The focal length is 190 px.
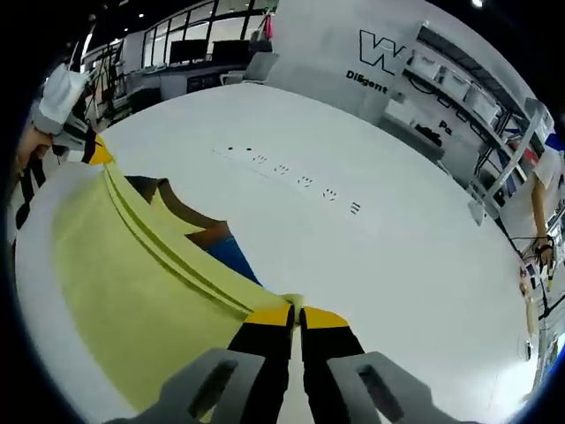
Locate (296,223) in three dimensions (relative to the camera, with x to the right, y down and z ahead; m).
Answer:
(0.004, 0.003, 0.219)

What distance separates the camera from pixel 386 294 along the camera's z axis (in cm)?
18.3

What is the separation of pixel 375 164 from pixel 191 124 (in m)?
0.437

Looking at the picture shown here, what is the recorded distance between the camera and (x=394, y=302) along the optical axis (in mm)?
177

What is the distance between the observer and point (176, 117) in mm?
357

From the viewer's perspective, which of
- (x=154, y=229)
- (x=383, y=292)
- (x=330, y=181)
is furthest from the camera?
(x=330, y=181)

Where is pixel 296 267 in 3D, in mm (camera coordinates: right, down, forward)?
(3, 46, 183)

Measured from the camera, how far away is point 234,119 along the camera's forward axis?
381mm

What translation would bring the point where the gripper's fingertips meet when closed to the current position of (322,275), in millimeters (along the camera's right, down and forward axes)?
(19, 0, 56)

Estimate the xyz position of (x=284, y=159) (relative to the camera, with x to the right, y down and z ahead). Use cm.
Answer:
(-1.4, -10.5, 30.4)

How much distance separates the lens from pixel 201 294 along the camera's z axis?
0.135m

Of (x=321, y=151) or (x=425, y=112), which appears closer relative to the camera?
(x=321, y=151)

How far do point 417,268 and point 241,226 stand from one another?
242mm

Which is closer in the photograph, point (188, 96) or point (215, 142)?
point (215, 142)

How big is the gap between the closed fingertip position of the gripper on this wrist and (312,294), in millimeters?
44

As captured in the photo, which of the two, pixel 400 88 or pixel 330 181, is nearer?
pixel 330 181

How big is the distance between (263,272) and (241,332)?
3.89 inches

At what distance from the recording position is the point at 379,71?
1.481 metres

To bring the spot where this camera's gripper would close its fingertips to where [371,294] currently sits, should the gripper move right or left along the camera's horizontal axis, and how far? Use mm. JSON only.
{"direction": "right", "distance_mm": 74}

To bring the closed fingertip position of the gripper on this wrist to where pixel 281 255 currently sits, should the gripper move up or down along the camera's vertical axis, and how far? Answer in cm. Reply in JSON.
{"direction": "up", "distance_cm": 2.0}

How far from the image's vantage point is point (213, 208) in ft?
0.674

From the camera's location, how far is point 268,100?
0.546m

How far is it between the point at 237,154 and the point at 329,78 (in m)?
0.792

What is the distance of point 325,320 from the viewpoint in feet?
0.282

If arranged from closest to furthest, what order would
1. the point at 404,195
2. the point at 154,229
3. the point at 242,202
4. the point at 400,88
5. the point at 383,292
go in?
the point at 154,229
the point at 383,292
the point at 242,202
the point at 404,195
the point at 400,88

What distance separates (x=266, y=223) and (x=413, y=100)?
7.793 feet

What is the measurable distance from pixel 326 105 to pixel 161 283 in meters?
0.816
